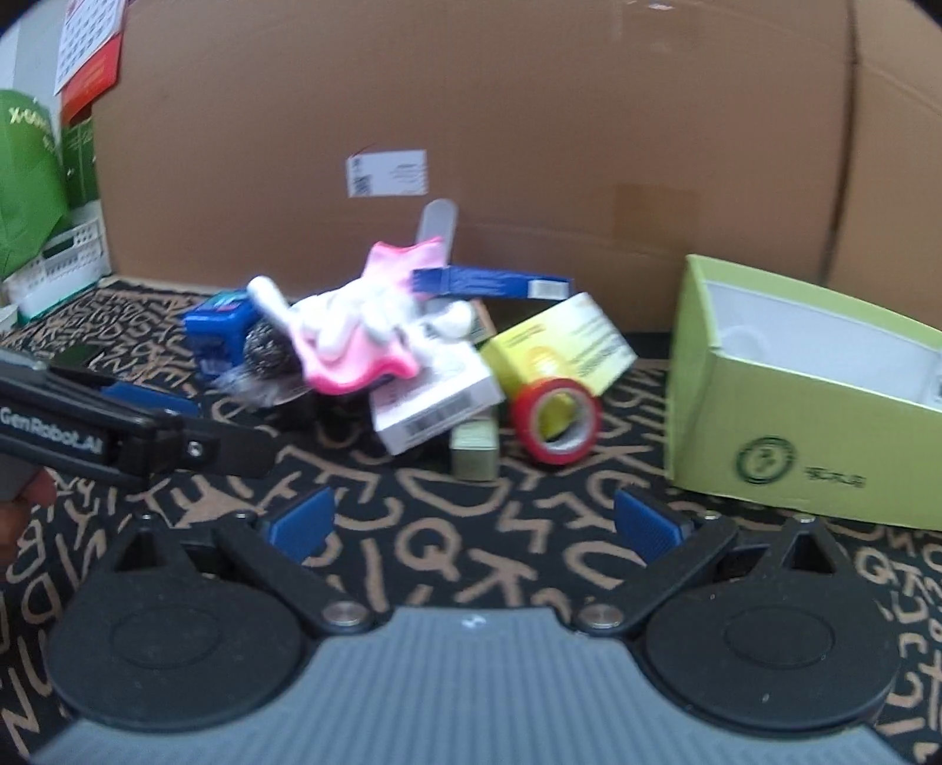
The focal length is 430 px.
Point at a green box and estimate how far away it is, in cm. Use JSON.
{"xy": [806, 394], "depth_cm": 16.7}
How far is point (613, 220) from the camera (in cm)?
32.1
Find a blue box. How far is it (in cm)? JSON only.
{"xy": [453, 280], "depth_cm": 27.8}
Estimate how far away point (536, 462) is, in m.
0.24
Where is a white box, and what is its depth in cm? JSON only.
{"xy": [423, 407], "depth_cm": 22.2}
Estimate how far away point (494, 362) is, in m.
0.26
